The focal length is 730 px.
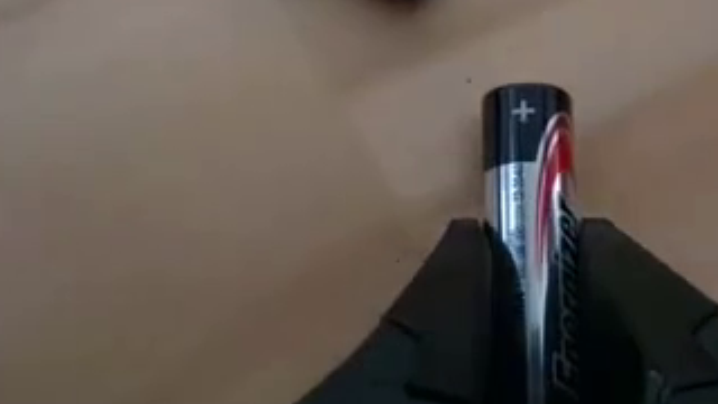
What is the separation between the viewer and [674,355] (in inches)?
2.54

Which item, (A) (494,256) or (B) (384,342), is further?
(A) (494,256)

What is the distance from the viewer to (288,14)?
11.9 cm

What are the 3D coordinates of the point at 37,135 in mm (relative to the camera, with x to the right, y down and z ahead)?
(-48, -10, 115)

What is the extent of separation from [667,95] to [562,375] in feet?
0.169

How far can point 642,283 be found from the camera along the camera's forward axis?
0.080m

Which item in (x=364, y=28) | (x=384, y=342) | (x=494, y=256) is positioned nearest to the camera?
(x=384, y=342)

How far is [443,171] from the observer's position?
0.112 metres

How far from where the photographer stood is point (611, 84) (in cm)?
11.4

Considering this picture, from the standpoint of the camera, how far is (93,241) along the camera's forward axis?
0.111 metres

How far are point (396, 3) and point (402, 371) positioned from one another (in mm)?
71

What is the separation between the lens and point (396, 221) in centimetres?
11.0

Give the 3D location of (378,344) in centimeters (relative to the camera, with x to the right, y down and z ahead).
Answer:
(0.2, 1.4, 7.1)

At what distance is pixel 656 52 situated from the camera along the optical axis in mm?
115

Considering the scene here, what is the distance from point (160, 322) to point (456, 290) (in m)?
0.047

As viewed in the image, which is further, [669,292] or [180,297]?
[180,297]

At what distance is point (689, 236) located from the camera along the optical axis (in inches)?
4.25

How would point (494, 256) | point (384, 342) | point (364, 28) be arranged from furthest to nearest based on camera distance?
point (364, 28), point (494, 256), point (384, 342)

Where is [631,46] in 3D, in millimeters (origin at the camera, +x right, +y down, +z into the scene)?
(46, -26, 115)

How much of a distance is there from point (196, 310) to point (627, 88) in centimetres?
7.5

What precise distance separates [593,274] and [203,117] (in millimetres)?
64

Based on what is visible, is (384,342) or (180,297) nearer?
(384,342)
